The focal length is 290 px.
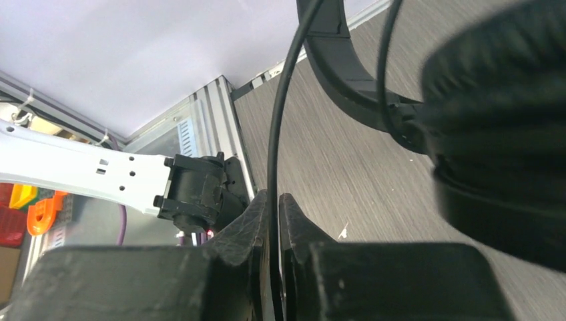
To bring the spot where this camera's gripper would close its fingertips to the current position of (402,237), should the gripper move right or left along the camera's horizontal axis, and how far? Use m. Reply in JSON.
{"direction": "right", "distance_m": 0.148}

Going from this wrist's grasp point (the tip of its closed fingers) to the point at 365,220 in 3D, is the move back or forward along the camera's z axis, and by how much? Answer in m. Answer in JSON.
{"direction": "forward", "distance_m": 0.216}

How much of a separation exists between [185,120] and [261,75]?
0.183 metres

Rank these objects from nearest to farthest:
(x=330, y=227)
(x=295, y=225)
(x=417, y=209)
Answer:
(x=295, y=225)
(x=417, y=209)
(x=330, y=227)

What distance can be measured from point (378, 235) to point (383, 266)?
13.59 inches

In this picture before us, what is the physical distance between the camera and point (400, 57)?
0.440 m

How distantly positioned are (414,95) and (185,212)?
34.0 centimetres

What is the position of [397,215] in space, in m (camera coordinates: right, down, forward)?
(0.144, 0.063, 0.351)

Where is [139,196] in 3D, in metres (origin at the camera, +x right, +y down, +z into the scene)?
(-0.151, 0.034, 0.309)

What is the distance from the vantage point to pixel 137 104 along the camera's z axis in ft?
2.014

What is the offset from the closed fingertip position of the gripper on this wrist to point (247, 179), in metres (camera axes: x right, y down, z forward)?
(-0.049, 0.007, 0.322)

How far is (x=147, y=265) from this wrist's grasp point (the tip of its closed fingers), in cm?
11.7

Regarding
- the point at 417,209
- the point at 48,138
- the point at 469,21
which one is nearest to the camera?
the point at 48,138

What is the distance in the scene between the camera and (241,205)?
42.9 cm

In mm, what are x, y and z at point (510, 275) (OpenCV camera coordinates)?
(229, 110, 282)

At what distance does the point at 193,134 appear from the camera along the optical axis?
579mm

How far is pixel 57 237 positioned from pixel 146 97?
0.371 meters

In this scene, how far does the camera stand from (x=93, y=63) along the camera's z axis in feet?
1.686

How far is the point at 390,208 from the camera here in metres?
0.358

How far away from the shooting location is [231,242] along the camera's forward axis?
83mm

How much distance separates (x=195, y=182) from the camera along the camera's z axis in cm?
33.4

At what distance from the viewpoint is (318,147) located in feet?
1.444

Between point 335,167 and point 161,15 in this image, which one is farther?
point 161,15

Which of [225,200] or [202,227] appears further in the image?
[225,200]

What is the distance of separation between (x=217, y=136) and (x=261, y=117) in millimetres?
96

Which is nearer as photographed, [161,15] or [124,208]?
[161,15]

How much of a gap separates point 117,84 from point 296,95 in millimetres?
355
